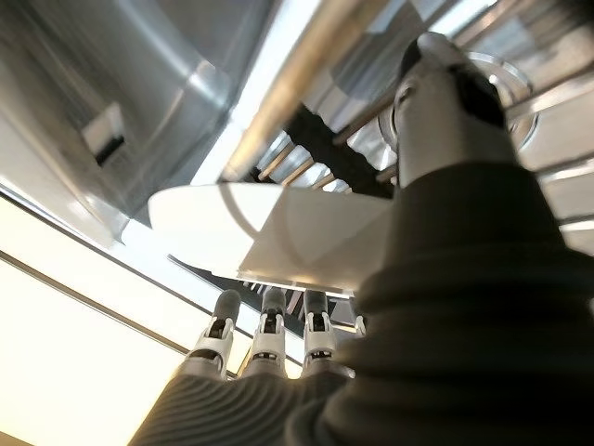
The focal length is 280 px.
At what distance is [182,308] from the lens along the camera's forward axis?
40.8 cm

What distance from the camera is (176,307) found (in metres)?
0.406

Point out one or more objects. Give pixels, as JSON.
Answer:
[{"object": "plate", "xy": [270, 233]}]

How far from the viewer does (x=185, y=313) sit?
1.344ft
